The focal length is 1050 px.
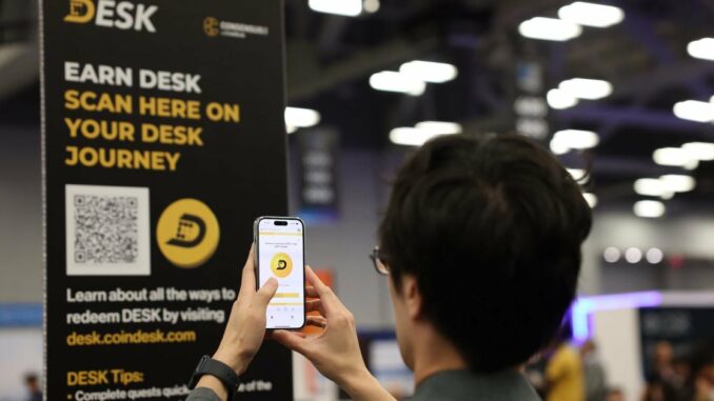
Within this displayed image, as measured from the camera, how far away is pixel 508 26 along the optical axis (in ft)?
40.4

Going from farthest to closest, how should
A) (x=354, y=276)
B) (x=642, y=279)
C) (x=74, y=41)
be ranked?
1. (x=642, y=279)
2. (x=354, y=276)
3. (x=74, y=41)

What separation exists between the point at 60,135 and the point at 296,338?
0.85 metres

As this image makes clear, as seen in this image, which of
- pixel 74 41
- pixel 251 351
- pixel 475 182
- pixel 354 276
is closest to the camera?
pixel 475 182

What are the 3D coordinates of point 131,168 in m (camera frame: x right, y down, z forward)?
(-0.52, -0.07, 2.42)

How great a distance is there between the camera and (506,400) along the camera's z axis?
4.07 ft

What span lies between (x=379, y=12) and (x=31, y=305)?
631 centimetres

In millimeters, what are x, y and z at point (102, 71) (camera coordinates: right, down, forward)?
(-587, -299, 2418)

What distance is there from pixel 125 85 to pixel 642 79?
47.4 feet

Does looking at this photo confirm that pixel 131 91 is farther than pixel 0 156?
No

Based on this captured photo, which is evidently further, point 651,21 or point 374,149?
point 374,149

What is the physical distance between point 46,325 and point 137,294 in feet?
0.70

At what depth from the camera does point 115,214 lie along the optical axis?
7.80 ft

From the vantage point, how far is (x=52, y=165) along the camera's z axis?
2.32 meters

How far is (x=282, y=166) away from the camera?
262 cm

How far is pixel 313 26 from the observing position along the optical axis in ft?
48.0

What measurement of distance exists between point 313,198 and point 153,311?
39.0ft

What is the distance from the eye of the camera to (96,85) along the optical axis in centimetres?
241

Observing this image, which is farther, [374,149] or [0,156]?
[374,149]

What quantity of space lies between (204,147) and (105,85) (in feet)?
0.90

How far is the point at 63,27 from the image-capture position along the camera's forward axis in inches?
94.0

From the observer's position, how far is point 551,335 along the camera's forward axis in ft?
4.22

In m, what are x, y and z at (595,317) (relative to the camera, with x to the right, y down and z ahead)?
(2.70, 1.32, 11.87)
